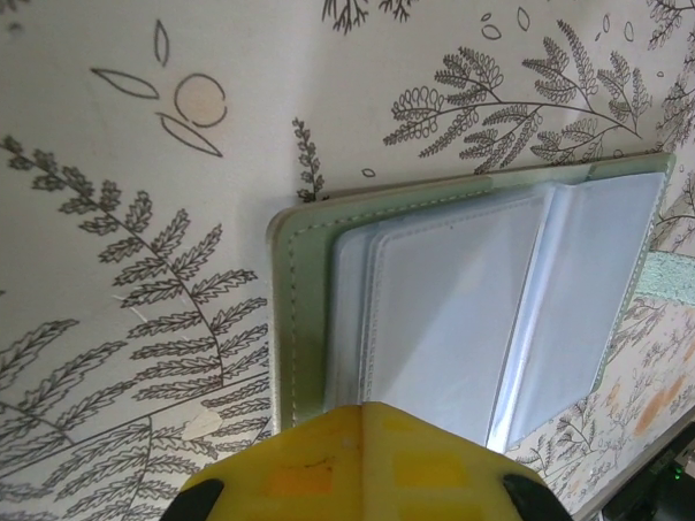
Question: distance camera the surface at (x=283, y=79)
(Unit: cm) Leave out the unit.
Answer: 6.9

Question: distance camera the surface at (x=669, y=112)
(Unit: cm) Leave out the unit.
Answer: 15.3

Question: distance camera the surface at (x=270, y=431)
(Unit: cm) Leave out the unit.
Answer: 9.6

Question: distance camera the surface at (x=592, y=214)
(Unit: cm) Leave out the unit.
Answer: 13.1

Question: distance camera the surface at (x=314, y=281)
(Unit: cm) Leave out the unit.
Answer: 8.2

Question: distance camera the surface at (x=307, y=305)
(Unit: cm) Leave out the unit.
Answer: 8.3

